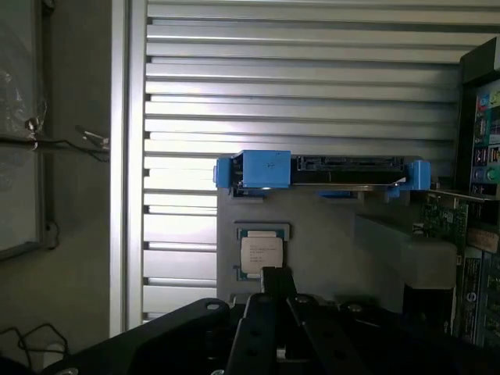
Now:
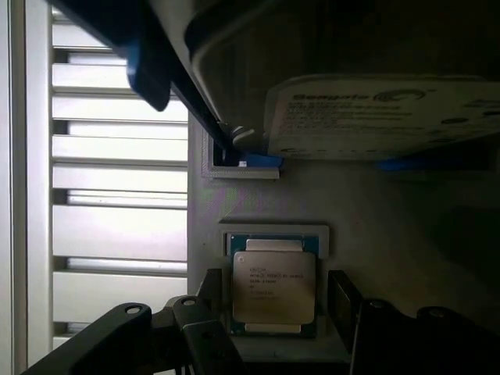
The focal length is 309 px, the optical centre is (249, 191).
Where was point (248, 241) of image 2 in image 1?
[248, 232]
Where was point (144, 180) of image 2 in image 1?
[193, 201]
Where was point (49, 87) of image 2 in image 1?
[142, 151]
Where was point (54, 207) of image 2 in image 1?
[144, 215]
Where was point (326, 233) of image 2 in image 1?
[288, 227]
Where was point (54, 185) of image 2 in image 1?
[144, 203]
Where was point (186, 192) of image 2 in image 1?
[216, 207]
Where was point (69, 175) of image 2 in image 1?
[152, 198]
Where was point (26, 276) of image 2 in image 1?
[128, 253]
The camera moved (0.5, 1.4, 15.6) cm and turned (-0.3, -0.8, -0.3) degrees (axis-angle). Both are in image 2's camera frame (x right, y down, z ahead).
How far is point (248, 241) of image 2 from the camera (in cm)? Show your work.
Match in image 1: (248, 232)
Lens distortion: small
Without the rotation = (248, 232) rotated by (0.3, 0.8, 0.3) degrees = (252, 230)
Parallax in y = 230 - 241 = -11 px
Pixels from centre = 230 - 191 = 39 px
Depth = (focal length * move down - pixels from centre * move ahead) / parallax = (309 * 1.4 - 39 * 15.6) / (-11) = (432.6 - 608.4) / (-11) = -175.8 / (-11) = 16.0 cm
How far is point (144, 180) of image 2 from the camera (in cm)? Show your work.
Match in image 1: (193, 201)
Lens distortion: small
Without the rotation = (193, 201) rotated by (0.3, 0.8, 0.3) degrees = (197, 199)
Parallax in x = 197 - 144 = 53 px
Pixels from centre = 197 - 249 = -52 px
Depth = (focal length * move right - pixels from centre * move ahead) / parallax = (309 * 0.5 - (-52) * 15.6) / 53 = (154.5 - (-811.2)) / 53 = 965.7 / 53 = 18.2 cm
